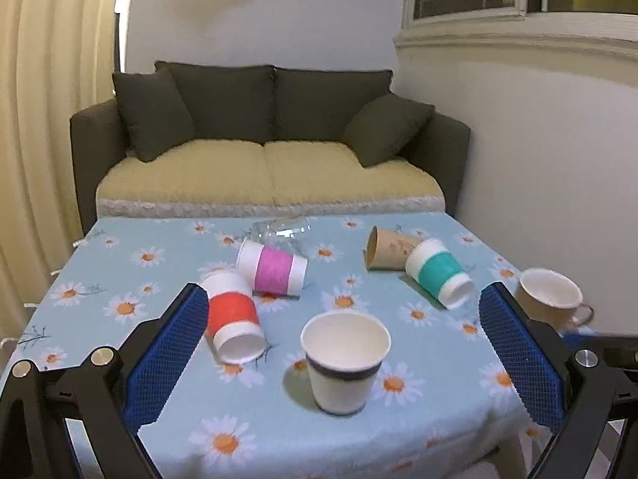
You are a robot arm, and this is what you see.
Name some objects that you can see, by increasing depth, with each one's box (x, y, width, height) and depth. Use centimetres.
white mug: [515, 268, 79, 63]; 39.5 cm
white cup pink band: [237, 240, 70, 55]; 42.2 cm
white cup teal band: [406, 238, 70, 71]; 45.7 cm
brown paper cup: [365, 226, 55, 44]; 51.1 cm
dark gray pillow: [113, 71, 83, 91]; 101.3 cm
dark gray pillow: [340, 93, 95, 74]; 122.6 cm
dark gray pillow: [156, 61, 118, 83]; 129.9 cm
dark gray sofa: [70, 62, 401, 171]; 138.6 cm
dark gray pillow: [275, 69, 117, 72]; 141.2 cm

